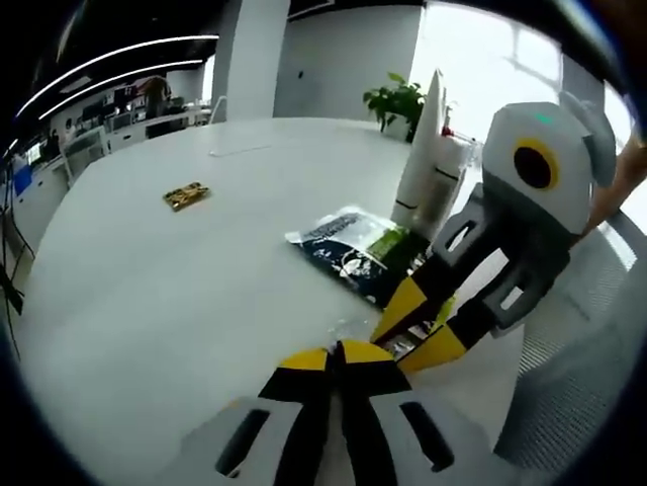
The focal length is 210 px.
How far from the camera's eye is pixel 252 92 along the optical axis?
7.062ft

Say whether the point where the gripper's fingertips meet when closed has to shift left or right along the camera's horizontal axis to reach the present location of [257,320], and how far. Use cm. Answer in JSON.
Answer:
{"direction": "left", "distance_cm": 4.5}

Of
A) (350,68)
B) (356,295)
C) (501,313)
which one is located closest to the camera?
(501,313)

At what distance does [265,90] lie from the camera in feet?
7.426

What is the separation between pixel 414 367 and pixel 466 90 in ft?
8.695

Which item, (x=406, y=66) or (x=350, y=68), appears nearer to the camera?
(x=406, y=66)

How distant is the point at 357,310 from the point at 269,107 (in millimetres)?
3140

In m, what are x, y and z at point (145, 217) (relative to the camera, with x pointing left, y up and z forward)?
(0.232, 0.032, 0.196)

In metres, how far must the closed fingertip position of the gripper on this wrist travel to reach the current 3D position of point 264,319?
0.042

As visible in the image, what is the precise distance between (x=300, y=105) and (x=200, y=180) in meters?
3.270

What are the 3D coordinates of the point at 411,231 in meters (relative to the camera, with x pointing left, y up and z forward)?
(-0.098, 0.013, 0.239)

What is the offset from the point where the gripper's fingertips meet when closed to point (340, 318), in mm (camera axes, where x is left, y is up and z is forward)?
(-11, -2, 19)

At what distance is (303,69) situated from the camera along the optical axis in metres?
2.482

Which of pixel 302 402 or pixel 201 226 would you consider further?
pixel 201 226

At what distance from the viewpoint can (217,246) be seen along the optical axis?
0.593 feet

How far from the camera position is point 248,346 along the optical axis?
0.379ft

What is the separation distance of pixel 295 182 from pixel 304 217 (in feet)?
0.323

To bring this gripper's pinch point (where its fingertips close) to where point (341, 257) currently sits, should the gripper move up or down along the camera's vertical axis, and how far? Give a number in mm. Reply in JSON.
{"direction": "up", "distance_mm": 37}

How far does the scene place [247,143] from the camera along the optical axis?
0.483 meters

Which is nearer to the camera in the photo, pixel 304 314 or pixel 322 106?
pixel 304 314

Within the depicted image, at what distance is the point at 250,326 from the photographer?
0.127 m

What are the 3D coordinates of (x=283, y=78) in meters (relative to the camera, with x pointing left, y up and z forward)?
(0.741, 2.716, 2.728)

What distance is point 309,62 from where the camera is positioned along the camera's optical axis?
2.372 meters

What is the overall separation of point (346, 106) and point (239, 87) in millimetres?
1448

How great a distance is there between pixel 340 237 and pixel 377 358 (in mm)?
142

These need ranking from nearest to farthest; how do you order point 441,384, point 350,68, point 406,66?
1. point 441,384
2. point 406,66
3. point 350,68

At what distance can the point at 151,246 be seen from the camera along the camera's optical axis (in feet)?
0.534
